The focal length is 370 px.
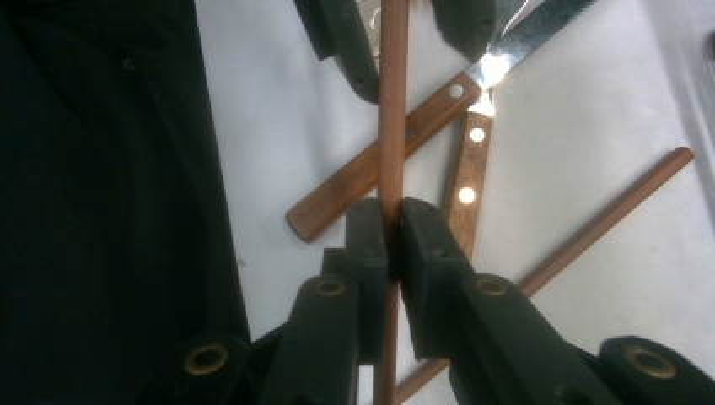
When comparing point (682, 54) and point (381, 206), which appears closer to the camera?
point (381, 206)

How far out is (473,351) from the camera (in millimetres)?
60

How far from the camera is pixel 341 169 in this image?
0.494 ft

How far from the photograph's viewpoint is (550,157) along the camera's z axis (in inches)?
6.67

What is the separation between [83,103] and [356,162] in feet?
0.506

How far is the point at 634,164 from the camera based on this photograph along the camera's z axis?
172mm

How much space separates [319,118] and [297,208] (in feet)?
0.142

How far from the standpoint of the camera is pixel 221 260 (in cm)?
16.6

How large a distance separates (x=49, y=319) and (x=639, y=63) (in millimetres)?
294

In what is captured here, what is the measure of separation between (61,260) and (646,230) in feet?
0.871

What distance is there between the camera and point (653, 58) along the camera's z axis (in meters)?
0.177

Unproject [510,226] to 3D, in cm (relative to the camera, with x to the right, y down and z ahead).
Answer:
(6.9, 1.1, 16.5)

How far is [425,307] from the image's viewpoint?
2.80 inches

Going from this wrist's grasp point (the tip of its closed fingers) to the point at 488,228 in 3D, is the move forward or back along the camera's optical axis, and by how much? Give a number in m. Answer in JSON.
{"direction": "forward", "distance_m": 0.052}

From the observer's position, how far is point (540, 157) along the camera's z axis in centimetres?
16.9

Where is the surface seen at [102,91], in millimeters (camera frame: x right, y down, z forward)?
(-141, -61, 201)

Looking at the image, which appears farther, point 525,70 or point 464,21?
point 525,70

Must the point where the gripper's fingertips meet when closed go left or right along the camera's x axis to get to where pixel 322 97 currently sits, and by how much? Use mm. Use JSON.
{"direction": "left", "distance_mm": 24}

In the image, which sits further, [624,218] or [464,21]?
[624,218]

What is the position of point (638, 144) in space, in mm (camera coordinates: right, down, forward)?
(133, -28, 173)

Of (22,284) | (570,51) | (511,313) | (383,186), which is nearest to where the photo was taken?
(511,313)

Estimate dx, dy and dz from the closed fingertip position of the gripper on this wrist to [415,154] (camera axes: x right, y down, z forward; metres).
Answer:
(0.017, -0.028, 0.052)

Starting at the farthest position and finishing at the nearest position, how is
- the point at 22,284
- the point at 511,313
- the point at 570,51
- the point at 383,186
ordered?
the point at 570,51 > the point at 22,284 > the point at 383,186 > the point at 511,313

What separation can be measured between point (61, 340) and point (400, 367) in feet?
0.484

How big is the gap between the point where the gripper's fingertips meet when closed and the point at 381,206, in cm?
2.1

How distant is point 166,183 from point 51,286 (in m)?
0.066

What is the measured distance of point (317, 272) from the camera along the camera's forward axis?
6.17 inches
